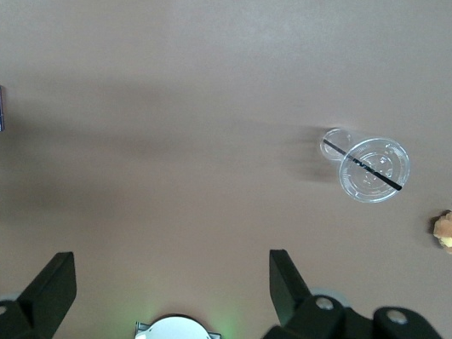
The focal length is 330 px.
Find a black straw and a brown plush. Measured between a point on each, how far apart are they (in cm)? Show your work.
Black straw: pixel (367, 168), depth ≈ 48.7 cm
Brown plush: pixel (449, 232), depth ≈ 60.4 cm
Gap across the image ≈ 25.1 cm
Depth gap = 60.4 − 48.7 = 11.7 cm
Distance = √(gap across the image² + depth gap²) = √(25.1² + 11.7²) = 27.7 cm
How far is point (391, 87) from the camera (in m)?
0.567
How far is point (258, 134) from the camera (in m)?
0.596
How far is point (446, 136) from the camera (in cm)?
58.5
